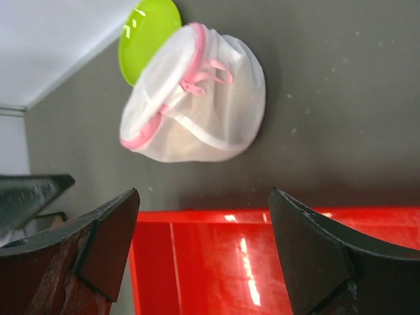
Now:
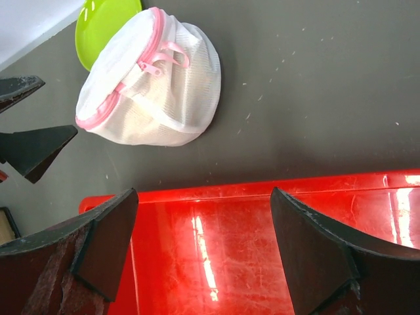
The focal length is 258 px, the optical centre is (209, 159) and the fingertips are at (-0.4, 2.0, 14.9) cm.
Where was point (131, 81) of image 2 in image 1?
[174, 101]
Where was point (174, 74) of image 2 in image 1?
[217, 92]
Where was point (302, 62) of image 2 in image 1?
[355, 70]
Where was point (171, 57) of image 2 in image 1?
[213, 75]
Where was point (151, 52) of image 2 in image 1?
[194, 72]
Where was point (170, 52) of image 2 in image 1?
[212, 70]
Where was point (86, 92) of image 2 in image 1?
[130, 113]
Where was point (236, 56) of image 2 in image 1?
[281, 66]
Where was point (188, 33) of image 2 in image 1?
[231, 48]
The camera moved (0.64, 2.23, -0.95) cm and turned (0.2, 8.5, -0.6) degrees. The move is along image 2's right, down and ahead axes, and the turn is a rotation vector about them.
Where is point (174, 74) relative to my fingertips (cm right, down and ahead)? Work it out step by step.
In image 1: (217, 92)
Lens distortion: small
Corrected for the turn = (217, 92) rotated by (-0.2, -8.5, 0.6) degrees = (179, 92)
Disparity in y = 92 - 74 = 18 px
Pixels from centre = 92 - 159 = -67 px
Depth = (focal length × move down - pixels from centre × move ahead) / disparity = (258 × 2.23 - (-67) × (-0.95)) / 18 = (575.34 - 63.65) / 18 = 511.69 / 18 = 28.4 cm
Right of the camera = (x - centre x) × depth / focal length = (174 - 209) × 28.4 / 258 = -3.9 cm
Down from the camera = (y - centre y) × depth / focal length = (74 - 159) × 28.4 / 258 = -9.4 cm
From the fingertips = (right, down, depth) - fingertips = (-3.9, -9.4, 28.4) - (-0.4, 2.0, 14.9) = (-3.5, -11.4, 13.5) cm
Between the fingers? no
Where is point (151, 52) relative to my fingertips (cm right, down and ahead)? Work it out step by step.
In image 1: (194, 72)
Lens distortion: small
Corrected for the turn = (194, 72) rotated by (-0.2, -8.5, 0.6) degrees = (156, 71)
Disparity in y = 71 - 52 = 19 px
Pixels from centre = 71 - 159 = -88 px
Depth = (focal length × move down - pixels from centre × move ahead) / disparity = (258 × 2.23 - (-88) × (-0.95)) / 19 = (575.34 - 83.6) / 19 = 491.74 / 19 = 25.9 cm
Right of the camera = (x - centre x) × depth / focal length = (151 - 209) × 25.9 / 258 = -5.8 cm
Down from the camera = (y - centre y) × depth / focal length = (52 - 159) × 25.9 / 258 = -10.7 cm
From the fingertips = (right, down, depth) - fingertips = (-5.8, -10.7, 25.9) - (-0.4, 2.0, 14.9) = (-5.4, -12.7, 11.0) cm
Between the fingers? no
